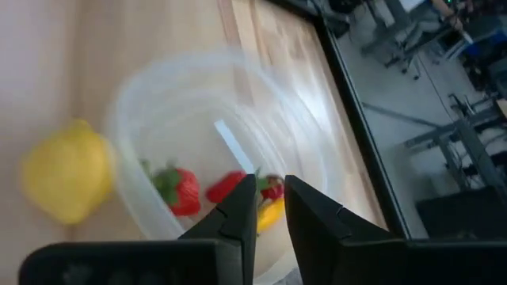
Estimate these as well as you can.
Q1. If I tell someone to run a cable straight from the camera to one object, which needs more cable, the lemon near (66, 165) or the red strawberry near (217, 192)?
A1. the red strawberry

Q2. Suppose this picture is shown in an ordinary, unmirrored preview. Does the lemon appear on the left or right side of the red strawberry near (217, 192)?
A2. left

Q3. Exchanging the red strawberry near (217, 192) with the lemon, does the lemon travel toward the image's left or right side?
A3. right

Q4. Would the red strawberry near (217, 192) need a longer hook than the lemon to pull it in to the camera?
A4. yes

